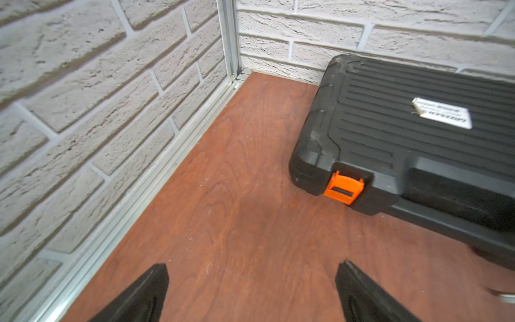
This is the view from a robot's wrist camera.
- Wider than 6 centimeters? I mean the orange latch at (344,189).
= no
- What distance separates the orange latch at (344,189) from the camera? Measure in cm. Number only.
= 21.5
